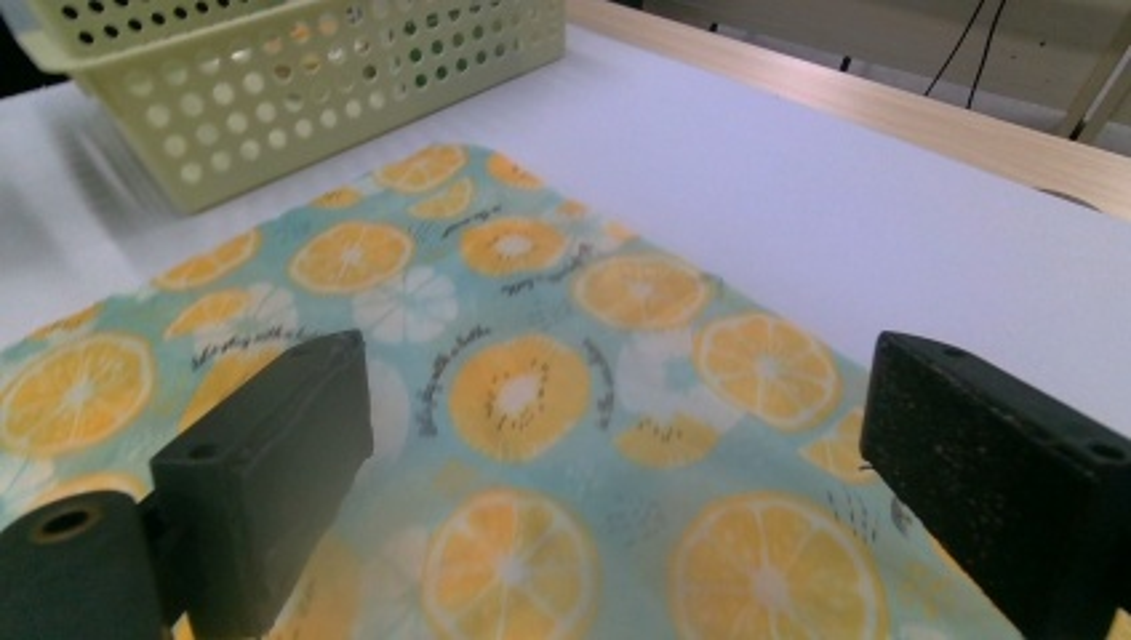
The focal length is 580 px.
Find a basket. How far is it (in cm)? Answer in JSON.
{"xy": [246, 97], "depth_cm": 28.2}
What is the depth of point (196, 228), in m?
0.291
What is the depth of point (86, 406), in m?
0.204
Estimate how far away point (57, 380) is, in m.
0.212
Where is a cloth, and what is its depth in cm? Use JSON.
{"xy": [617, 486], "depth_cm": 17.2}
